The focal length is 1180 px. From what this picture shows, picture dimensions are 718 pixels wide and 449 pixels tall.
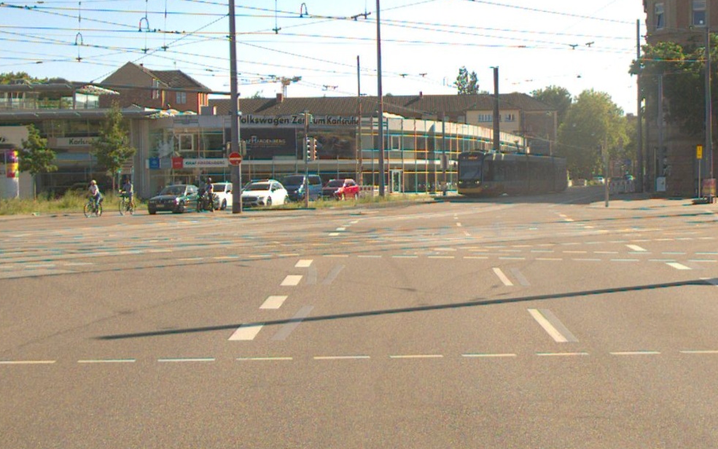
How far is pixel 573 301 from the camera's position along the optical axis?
50.9 ft

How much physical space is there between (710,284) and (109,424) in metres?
12.2

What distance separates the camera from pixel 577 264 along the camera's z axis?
21.3m

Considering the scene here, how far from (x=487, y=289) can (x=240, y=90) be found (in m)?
38.9

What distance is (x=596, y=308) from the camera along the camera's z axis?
14.7 m

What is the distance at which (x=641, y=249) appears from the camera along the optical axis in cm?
2448

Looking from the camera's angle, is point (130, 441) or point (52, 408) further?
point (52, 408)

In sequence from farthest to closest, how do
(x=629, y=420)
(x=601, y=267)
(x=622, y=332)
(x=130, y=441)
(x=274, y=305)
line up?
(x=601, y=267)
(x=274, y=305)
(x=622, y=332)
(x=629, y=420)
(x=130, y=441)

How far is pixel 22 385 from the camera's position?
30.5ft

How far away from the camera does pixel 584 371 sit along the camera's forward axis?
9900mm

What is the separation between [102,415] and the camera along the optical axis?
8229 millimetres

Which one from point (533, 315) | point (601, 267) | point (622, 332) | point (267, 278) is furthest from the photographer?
point (601, 267)

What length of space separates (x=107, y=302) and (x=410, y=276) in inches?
213

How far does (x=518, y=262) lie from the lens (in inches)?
856

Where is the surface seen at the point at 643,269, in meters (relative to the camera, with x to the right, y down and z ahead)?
(4.96, 0.74, 20.38)

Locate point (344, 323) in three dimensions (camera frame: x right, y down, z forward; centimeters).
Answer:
(-16, 105, 1325)

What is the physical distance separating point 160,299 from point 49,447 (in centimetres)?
889

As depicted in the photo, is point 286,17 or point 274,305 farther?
point 286,17

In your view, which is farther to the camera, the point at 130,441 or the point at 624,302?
the point at 624,302

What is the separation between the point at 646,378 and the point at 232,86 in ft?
153

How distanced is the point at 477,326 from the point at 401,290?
12.8 ft

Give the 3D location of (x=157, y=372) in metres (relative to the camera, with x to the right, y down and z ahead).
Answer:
(-1.69, 1.19, 10.03)

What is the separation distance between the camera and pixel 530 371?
33.0ft
